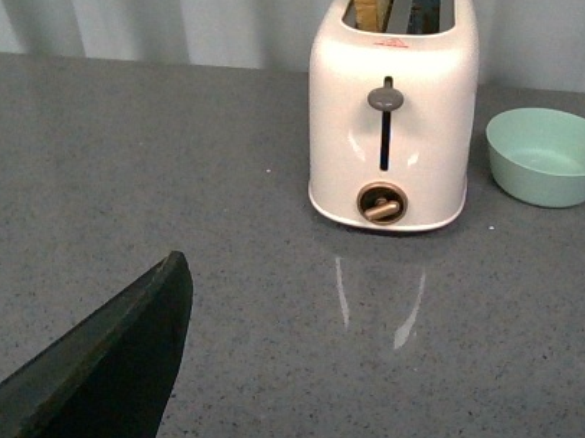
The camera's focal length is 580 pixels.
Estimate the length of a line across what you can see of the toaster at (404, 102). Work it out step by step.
Real span ≈ 12.1 cm
Edges: (309, 99), (473, 105)
Apparent span = sqrt((473 - 309)^2 + (105 - 99)^2) = 164 px
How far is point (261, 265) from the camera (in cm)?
44.8
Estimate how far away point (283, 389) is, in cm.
35.6
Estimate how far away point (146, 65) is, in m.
0.777
